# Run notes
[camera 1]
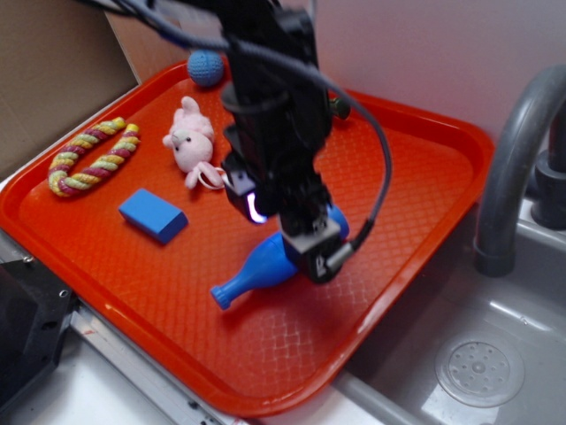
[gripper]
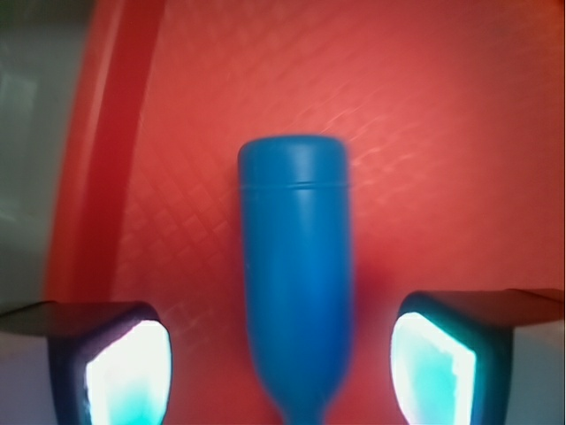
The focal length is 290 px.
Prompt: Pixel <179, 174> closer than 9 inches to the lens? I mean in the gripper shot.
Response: Yes.

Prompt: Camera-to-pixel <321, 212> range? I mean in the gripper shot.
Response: Around 3.5 inches.

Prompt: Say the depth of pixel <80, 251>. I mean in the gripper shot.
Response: Around 4.2 inches.

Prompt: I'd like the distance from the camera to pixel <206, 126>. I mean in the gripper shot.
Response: Around 4.4 inches.

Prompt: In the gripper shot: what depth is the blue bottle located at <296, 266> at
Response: Around 3.4 inches.

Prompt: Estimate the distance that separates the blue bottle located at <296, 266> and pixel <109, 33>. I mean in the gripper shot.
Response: Around 4.2 inches.

